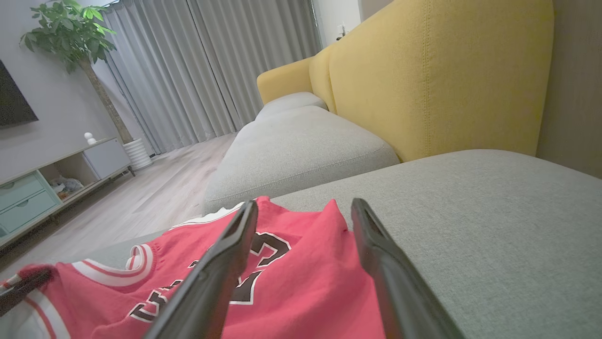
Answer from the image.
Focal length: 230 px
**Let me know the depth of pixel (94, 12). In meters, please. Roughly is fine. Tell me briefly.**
Depth: 2.4 m.

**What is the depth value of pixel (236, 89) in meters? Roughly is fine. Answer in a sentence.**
Its depth is about 3.3 m.

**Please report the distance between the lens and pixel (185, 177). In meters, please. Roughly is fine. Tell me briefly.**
2.0 m from the camera.

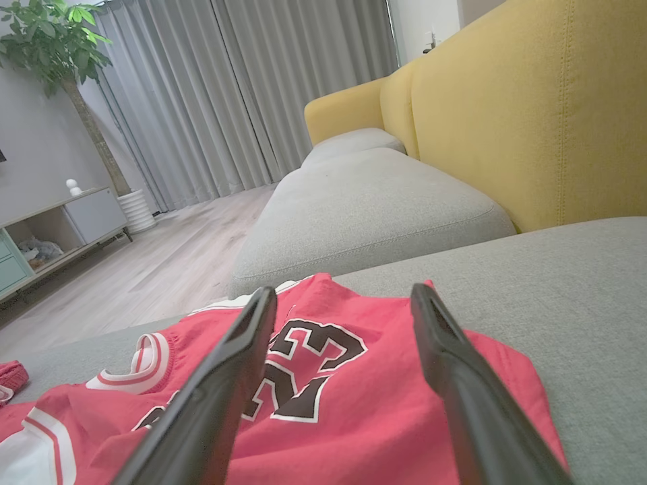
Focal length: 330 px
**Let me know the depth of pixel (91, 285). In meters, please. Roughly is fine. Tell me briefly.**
Depth: 2.0 m.

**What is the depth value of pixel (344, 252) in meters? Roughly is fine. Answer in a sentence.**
Its depth is about 0.6 m.

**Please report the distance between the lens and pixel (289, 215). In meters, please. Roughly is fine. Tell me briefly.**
0.8 m from the camera.

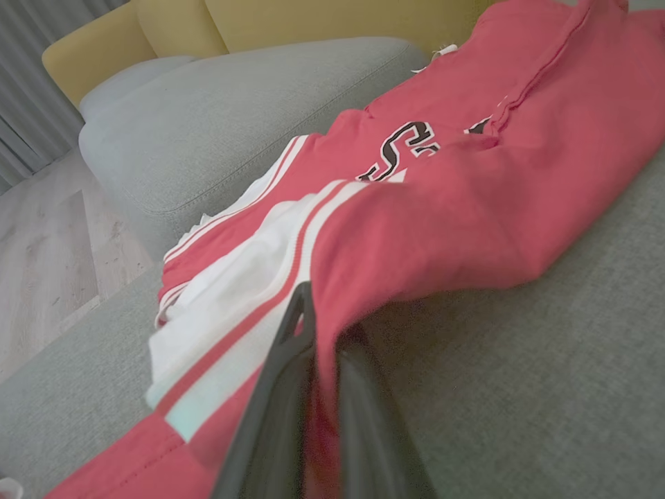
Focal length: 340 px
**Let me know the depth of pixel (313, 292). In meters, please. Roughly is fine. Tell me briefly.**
Depth: 0.1 m.

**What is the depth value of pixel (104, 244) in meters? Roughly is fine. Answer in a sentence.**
Its depth is about 1.2 m.

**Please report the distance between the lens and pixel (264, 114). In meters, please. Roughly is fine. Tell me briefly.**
0.5 m from the camera.

